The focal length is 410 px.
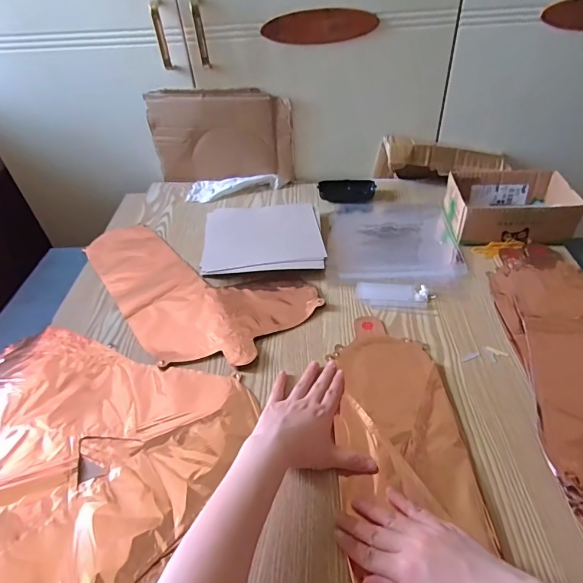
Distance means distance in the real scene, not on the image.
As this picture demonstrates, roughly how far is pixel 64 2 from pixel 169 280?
27.54 inches

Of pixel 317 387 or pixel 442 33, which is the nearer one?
pixel 317 387

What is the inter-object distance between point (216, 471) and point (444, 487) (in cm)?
23.4

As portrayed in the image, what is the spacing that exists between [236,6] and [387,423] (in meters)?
0.70

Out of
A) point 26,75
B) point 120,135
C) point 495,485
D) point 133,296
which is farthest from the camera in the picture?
point 120,135

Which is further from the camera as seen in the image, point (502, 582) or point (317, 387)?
point (317, 387)

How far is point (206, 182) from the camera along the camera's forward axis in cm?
90.0

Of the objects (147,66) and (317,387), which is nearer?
(317,387)

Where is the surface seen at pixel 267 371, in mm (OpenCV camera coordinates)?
(-31, 104, 532)

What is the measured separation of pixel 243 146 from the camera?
866 mm

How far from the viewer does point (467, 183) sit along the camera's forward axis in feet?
2.46

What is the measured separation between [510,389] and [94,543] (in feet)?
1.56

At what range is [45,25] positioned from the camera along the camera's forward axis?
913mm

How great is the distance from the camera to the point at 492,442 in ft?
1.45

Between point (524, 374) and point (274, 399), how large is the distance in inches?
12.16

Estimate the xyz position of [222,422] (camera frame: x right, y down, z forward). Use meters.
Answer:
(-0.080, 0.152, 0.478)

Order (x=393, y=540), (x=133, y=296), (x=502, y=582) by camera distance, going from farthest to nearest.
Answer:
(x=133, y=296) → (x=393, y=540) → (x=502, y=582)

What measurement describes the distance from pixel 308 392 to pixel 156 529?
0.679 ft

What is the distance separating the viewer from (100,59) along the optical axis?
972 millimetres

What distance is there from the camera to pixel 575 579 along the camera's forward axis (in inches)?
13.58

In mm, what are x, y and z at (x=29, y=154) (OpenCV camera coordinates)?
(-619, -321, 999)

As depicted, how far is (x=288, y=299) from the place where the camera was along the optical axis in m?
0.62

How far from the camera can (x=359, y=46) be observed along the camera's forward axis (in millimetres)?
747
